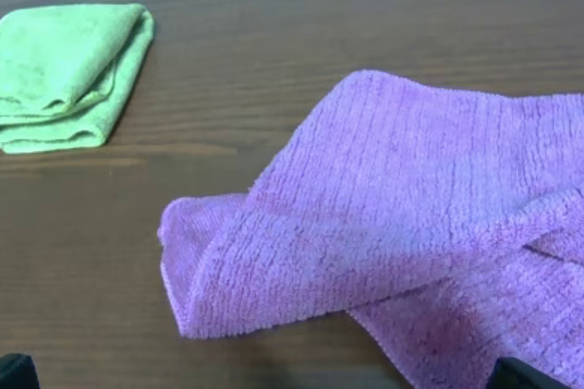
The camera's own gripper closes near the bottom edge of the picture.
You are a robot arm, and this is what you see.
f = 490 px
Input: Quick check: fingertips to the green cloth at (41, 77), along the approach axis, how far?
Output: 292 millimeters
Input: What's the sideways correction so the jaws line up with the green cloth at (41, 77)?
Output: left by 159 millimeters
